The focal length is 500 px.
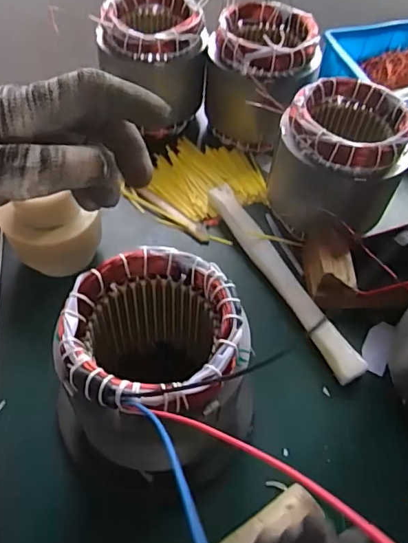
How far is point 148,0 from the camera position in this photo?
28.31 inches

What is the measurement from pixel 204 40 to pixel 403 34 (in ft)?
1.30

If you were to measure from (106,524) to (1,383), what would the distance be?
0.18 m

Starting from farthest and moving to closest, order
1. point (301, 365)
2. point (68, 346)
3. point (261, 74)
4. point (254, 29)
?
point (254, 29) → point (261, 74) → point (301, 365) → point (68, 346)

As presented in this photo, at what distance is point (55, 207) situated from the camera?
0.53 m

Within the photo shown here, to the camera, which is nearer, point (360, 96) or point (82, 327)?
point (82, 327)

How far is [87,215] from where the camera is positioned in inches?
21.29

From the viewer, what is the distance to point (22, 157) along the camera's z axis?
0.765 feet

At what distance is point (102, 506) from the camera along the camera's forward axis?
49.7 centimetres

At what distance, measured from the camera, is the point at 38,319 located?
1.854 feet

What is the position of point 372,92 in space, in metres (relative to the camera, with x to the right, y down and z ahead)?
(0.203, -0.216, 0.601)

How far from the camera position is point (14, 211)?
534 millimetres

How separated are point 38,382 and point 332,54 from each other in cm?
67.4

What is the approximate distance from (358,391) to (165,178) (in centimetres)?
38.4

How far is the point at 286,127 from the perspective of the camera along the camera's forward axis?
58.2 centimetres

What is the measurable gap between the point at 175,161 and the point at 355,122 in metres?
0.25

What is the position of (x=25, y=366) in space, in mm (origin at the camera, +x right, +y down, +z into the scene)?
(-193, 103, 529)

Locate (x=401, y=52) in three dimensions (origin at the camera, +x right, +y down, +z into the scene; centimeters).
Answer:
(32.8, -36.4, 82.9)

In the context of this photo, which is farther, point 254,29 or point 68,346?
point 254,29

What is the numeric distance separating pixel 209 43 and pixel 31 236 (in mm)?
374

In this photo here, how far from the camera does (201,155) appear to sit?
72.9 cm

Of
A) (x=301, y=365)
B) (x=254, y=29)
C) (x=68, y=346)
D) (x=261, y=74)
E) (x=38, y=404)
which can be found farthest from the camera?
(x=254, y=29)

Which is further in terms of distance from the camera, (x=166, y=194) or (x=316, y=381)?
(x=166, y=194)
